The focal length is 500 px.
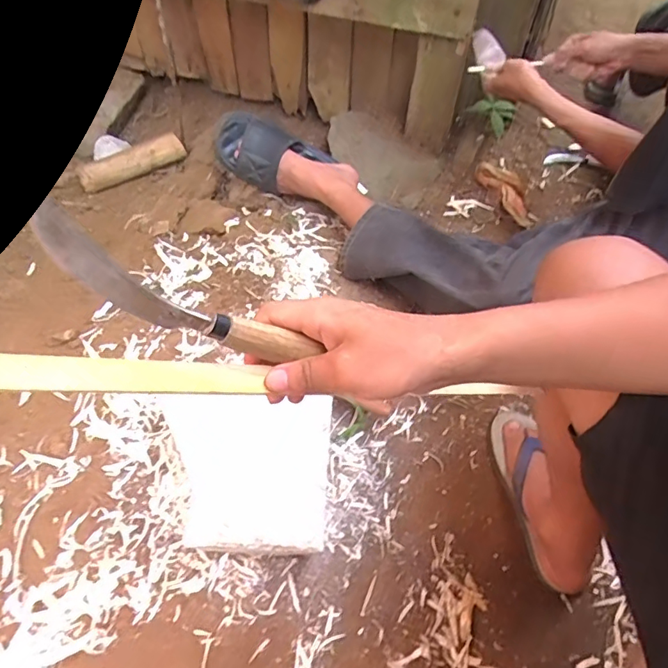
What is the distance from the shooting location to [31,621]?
583 millimetres

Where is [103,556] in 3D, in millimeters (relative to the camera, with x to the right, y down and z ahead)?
(-285, 275, 619)

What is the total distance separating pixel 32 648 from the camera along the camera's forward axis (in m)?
0.572

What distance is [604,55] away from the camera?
0.851 m

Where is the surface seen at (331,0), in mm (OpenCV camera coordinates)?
(-4, -619, 929)

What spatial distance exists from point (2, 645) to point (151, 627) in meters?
0.194

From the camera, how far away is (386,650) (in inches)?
23.40

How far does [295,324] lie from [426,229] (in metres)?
0.544

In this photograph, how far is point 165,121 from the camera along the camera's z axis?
49.89 inches

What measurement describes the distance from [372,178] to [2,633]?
0.978 metres

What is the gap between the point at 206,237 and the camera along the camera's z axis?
99.5 centimetres

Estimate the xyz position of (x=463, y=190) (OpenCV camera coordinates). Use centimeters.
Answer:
(29.7, -32.9, 114.5)

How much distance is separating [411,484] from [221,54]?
3.636 feet

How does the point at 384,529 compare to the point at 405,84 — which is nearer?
the point at 384,529

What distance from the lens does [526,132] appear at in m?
1.257

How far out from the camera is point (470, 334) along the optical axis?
29.7cm

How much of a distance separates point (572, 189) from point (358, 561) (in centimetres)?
99.9

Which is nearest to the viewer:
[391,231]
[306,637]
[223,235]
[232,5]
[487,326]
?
[487,326]

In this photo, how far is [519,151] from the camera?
3.878 ft

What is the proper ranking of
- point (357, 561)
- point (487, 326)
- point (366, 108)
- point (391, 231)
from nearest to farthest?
point (487, 326) < point (357, 561) < point (391, 231) < point (366, 108)

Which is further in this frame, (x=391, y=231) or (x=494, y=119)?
(x=494, y=119)

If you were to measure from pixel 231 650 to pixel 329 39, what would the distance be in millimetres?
1174

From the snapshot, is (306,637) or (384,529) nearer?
(306,637)
